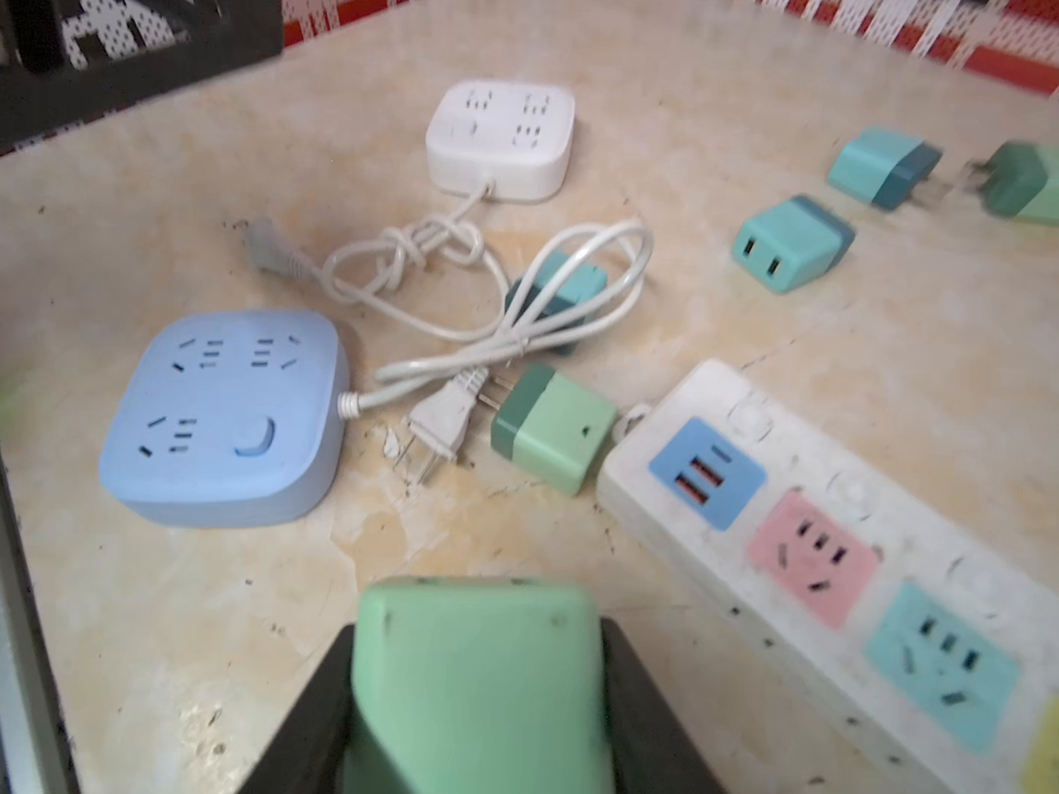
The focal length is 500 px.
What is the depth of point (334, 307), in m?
0.30
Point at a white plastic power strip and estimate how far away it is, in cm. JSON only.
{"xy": [977, 685], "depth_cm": 15.3}
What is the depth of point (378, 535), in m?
0.22
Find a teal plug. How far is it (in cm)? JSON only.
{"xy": [794, 239], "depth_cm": 27.2}
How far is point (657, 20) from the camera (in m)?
0.49
